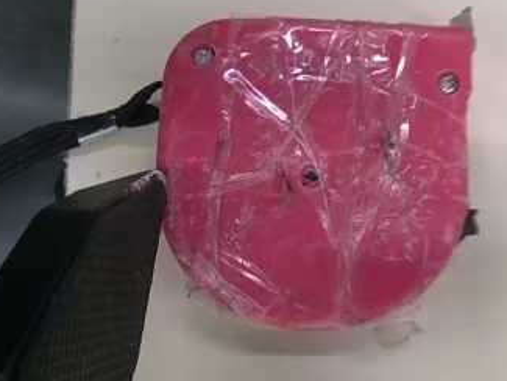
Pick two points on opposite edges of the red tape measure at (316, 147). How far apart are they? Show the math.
True size ≈ 5.5 cm
Edges: (313, 20), (321, 329)
Size in the image = √((321 - 313)² + (329 - 20)²) = 309 px
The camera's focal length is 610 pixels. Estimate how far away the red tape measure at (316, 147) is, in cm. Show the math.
Distance = focal length × true size / size in the image = 610 × 5.5 / 309 = 10.9 cm
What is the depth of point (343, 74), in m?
0.110
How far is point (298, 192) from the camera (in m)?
0.106
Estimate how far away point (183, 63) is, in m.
0.109
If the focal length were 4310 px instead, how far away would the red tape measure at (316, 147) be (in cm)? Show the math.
Distance = focal length × true size / size in the image = 4310 × 5.5 / 309 = 76.7 cm
